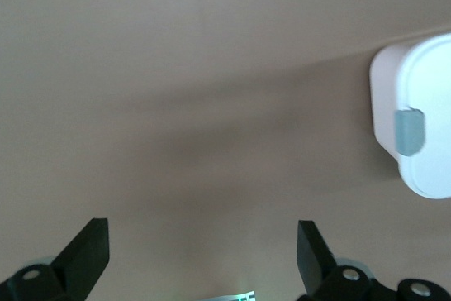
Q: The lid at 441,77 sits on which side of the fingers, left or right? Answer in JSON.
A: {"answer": "right"}
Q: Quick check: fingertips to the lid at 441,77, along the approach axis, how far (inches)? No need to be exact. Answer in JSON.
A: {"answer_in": 10}
